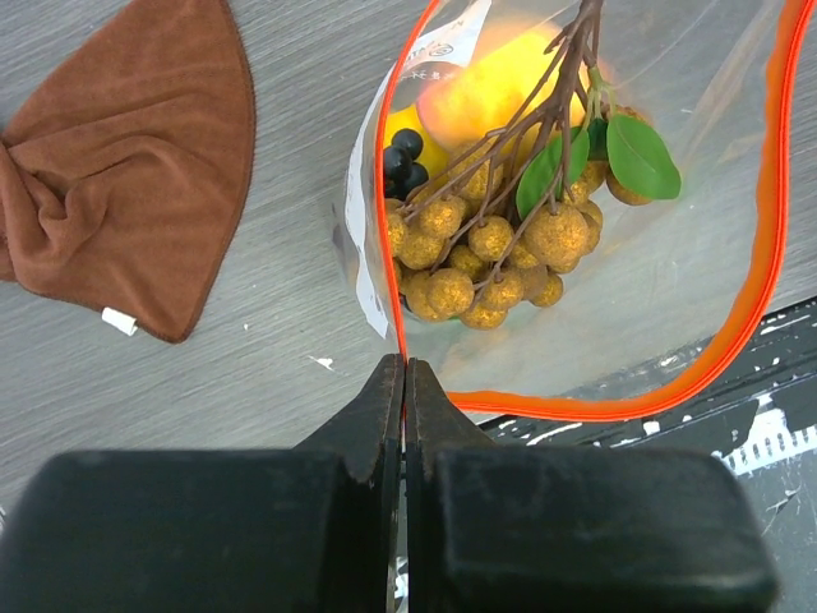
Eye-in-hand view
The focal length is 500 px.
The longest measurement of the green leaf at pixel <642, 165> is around 3.9cm.
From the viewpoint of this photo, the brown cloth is 36.0cm away.
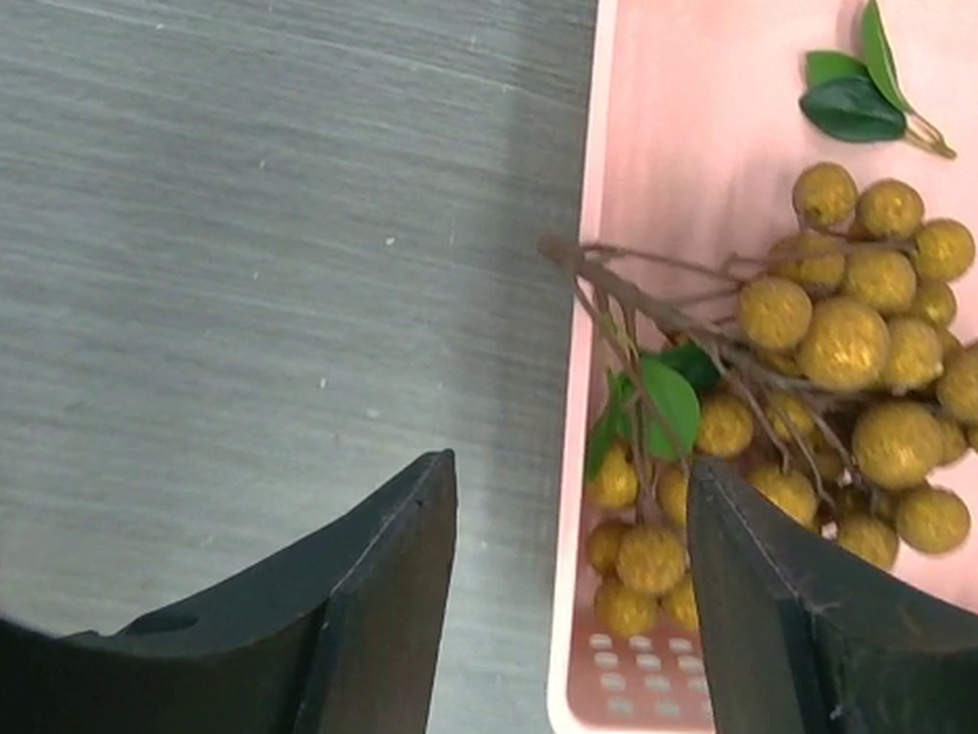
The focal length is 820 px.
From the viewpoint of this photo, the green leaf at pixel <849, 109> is 31.0cm away.
